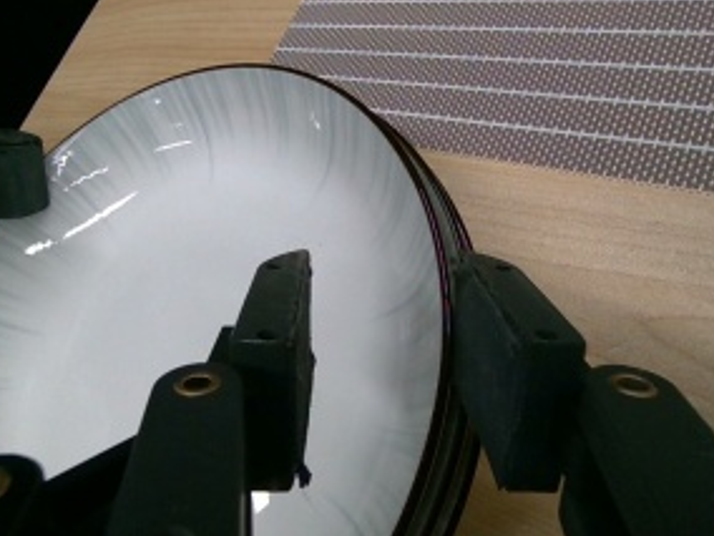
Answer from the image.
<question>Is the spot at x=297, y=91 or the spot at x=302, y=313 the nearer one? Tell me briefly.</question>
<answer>The spot at x=302, y=313.</answer>
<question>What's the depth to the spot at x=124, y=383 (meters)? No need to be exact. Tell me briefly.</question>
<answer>0.18 meters, roughly.</answer>
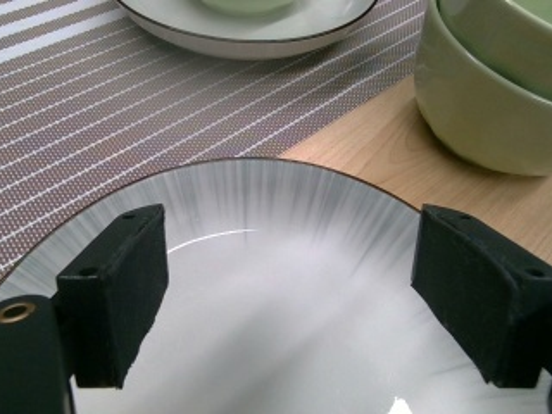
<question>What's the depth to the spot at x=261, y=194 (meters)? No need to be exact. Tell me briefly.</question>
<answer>0.15 meters, roughly.</answer>
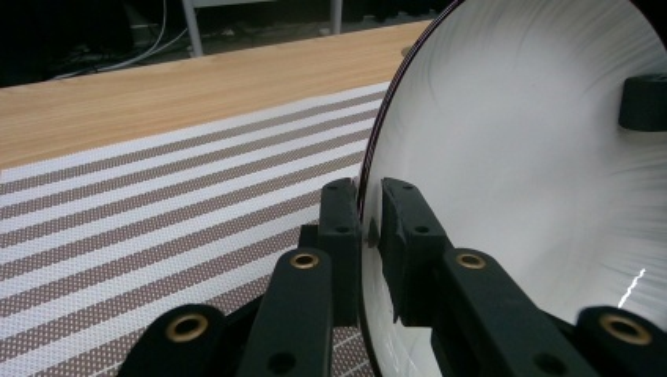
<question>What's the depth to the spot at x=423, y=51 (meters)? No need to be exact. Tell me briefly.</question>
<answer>0.11 meters, roughly.</answer>
